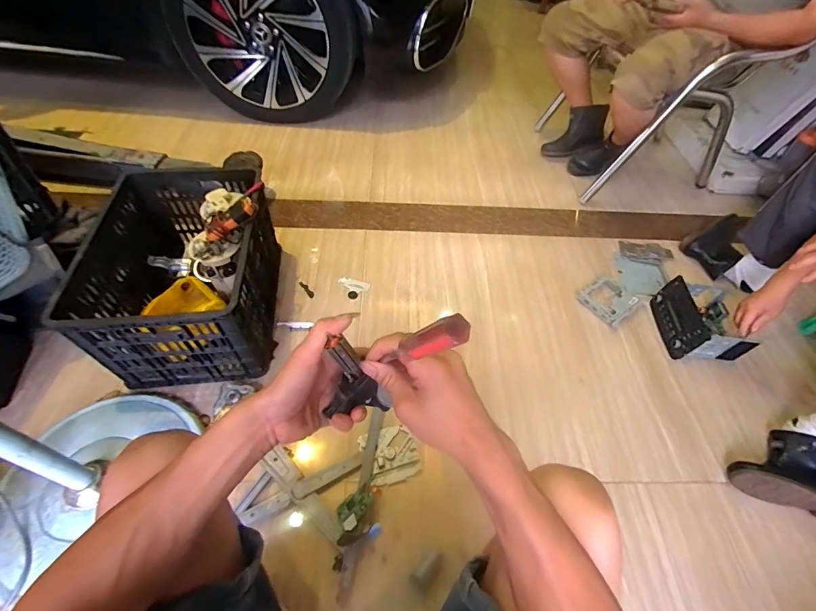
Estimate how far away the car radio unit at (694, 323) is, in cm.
106.8
